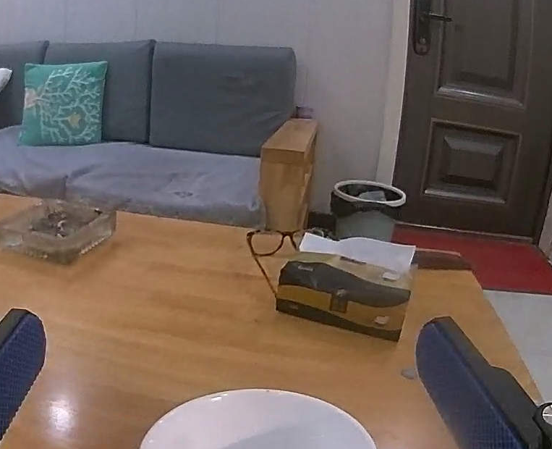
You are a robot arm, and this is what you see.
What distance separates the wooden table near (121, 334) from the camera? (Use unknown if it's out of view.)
around 0.47m

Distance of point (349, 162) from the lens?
around 1.94m

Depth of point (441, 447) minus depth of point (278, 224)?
around -0.91m

